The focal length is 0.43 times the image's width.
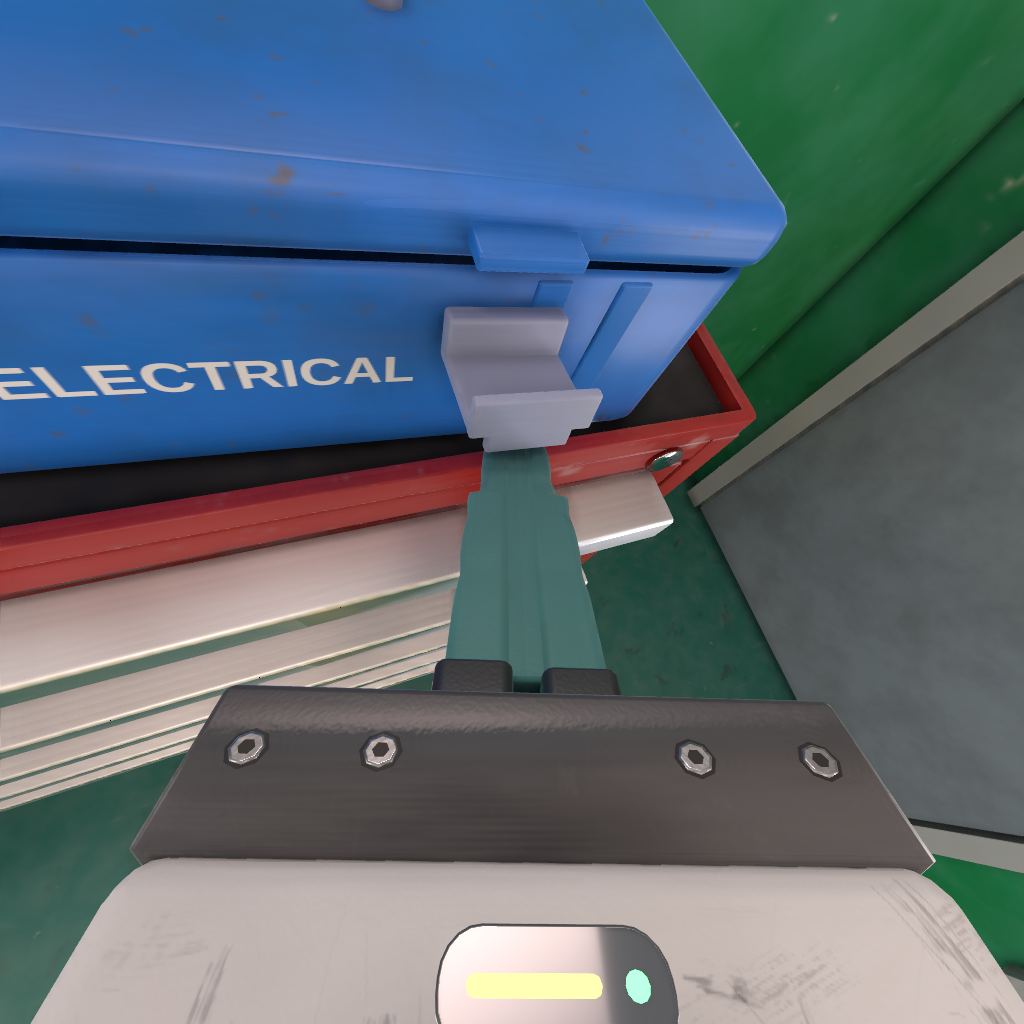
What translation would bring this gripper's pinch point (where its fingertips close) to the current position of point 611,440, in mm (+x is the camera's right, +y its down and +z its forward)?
(47, -17, 61)

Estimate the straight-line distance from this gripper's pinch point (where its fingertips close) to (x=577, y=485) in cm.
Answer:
10.3

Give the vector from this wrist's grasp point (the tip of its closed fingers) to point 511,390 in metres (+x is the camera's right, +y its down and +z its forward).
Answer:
(-0.001, -0.021, -0.020)

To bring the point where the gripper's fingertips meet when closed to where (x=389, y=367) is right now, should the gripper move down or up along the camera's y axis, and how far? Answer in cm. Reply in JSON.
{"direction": "up", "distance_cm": 3.3}

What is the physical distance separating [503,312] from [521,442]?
0.134 ft

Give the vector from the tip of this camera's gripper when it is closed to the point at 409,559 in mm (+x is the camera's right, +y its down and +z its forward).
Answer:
(-49, 39, 54)

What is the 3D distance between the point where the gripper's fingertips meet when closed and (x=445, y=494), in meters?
0.060

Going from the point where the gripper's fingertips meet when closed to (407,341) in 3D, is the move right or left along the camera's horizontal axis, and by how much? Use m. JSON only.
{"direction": "left", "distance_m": 0.035}

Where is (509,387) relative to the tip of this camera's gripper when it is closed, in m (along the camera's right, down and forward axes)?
(-0.002, -0.022, -0.019)

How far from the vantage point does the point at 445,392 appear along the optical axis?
184 millimetres

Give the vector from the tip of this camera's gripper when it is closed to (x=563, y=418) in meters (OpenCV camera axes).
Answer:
(0.015, -0.011, -0.025)

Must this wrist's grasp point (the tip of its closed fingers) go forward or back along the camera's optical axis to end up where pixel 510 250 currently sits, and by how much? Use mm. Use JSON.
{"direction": "back", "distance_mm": 45}

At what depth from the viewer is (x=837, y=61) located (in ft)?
1.881

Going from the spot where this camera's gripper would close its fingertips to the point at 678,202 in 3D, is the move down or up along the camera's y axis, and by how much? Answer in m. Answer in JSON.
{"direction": "up", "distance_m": 0.073}

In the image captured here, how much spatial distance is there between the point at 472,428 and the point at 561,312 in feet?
0.174

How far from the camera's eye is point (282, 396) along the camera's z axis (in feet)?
0.533

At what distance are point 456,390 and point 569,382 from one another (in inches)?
1.50

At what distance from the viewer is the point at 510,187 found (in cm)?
12.1

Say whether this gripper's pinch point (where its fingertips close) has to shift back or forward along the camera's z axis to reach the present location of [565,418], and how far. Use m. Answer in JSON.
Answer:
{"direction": "back", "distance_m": 0.024}

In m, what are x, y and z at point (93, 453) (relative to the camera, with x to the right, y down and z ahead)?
(-0.145, -0.020, 0.164)
